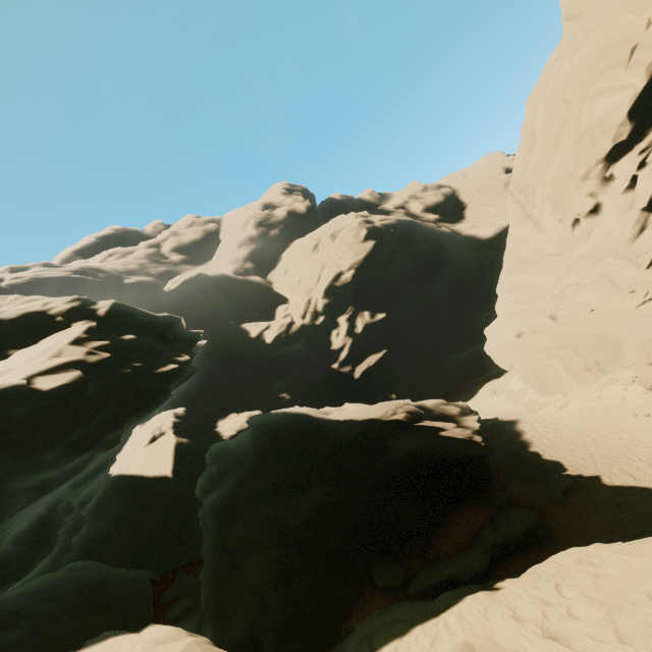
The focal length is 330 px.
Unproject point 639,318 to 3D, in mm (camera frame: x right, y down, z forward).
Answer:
(19699, -480, 20500)

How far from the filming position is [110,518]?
30.6 meters

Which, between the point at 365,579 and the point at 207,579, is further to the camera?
the point at 207,579

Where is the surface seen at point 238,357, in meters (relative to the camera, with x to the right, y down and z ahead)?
(-15.06, 5.37, 56.38)

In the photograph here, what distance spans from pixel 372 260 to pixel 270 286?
21.9 m

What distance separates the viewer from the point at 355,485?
56.9ft

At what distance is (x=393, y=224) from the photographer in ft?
208

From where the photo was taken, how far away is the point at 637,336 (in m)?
18.2

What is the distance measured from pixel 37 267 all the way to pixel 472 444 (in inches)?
3181

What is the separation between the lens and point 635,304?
20750 millimetres

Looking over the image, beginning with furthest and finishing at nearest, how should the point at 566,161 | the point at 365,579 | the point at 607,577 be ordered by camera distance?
the point at 566,161, the point at 365,579, the point at 607,577

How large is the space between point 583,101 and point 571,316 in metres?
14.4

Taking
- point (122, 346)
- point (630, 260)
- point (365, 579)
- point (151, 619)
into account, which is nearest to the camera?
point (122, 346)

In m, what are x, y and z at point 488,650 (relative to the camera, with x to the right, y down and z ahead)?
(2.65, 5.29, 5.32)

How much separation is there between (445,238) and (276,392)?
48445mm

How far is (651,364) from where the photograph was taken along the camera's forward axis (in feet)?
58.4

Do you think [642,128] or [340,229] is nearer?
[642,128]

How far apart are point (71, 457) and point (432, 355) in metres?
52.3

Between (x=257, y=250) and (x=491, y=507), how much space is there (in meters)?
67.0

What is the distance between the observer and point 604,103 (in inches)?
768

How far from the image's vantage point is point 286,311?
60.7 meters

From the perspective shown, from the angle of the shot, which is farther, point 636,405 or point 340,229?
point 340,229

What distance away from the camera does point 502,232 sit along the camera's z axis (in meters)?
72.2
